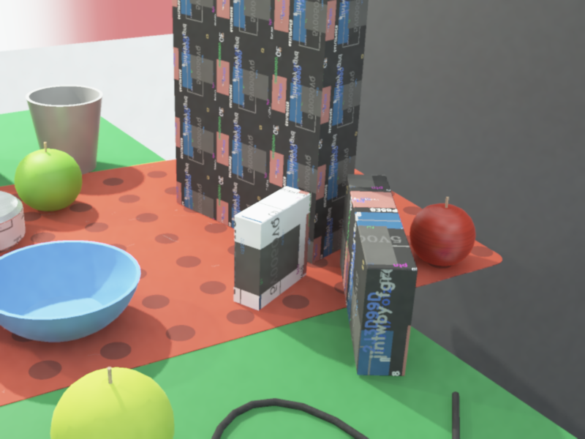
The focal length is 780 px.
Q: Compare the cup located at (68, 121) with the bowl located at (65, 289): which one is closer to the camera?
A: The bowl
Q: Camera-to-box located at (376, 276) range?
A: Approx. 540 mm
Q: Tell me if the spot at (276, 178) is beyond 1600 mm from the camera.
A: No
Q: Camera-wise, the spot at (365, 365) or the spot at (369, 34), which is closer?
A: The spot at (365, 365)
Q: Which of the spot at (219, 156) or the spot at (373, 168) is the shorter distance from the camera?
A: The spot at (219, 156)
Q: the spot at (283, 229) vs the spot at (436, 74), which is further away
A: The spot at (436, 74)
